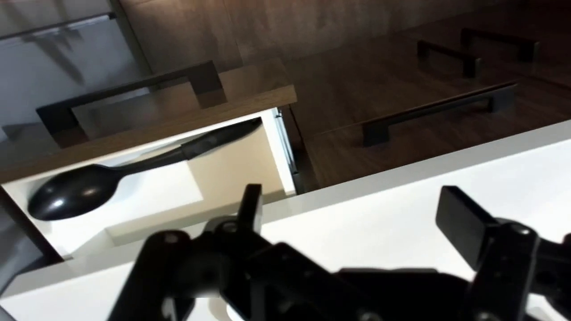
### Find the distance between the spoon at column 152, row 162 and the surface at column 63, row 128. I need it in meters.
Measured in 3D, the distance from the spoon at column 152, row 162 to the surface at column 63, row 128 is 0.131 meters.

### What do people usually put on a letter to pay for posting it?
A postage stamp

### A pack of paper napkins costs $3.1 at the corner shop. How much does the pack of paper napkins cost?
$3.1

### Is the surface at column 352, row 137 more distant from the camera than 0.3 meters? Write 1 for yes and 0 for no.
1

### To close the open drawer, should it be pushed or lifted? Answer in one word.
Pushed

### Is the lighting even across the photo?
No, bright and dark areas

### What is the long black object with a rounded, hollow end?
It is a black spoon.

